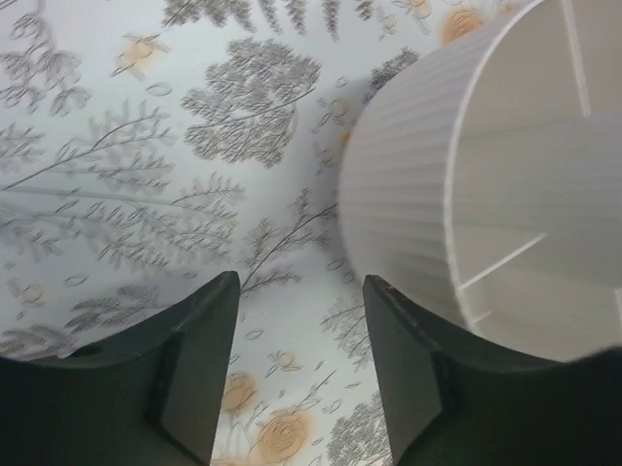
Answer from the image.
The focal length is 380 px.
From the camera's point of view, is the spot at pixel 333,116 more than 0.4 meters away?
No.
How far is the spot at pixel 468,60 to the spot at pixel 407,360 (meters)?
0.091
Straight-line distance, the spot at pixel 333,116 to the spot at pixel 101,99 (meters)?
0.109
